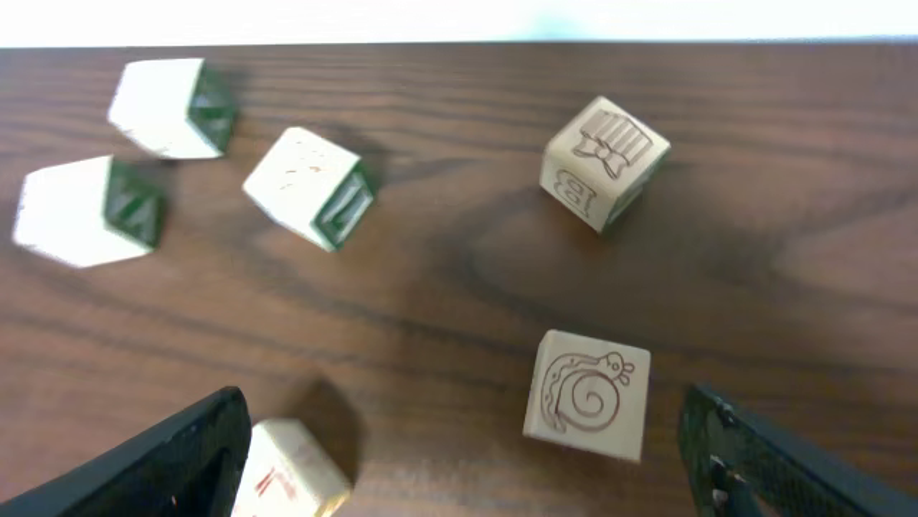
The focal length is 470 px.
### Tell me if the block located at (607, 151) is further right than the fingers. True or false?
true

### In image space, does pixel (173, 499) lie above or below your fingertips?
below

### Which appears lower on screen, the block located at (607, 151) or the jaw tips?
the jaw tips

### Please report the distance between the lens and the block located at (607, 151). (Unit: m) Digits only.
0.161

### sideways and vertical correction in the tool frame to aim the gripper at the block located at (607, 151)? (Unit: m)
right: 0.052, up: 0.037

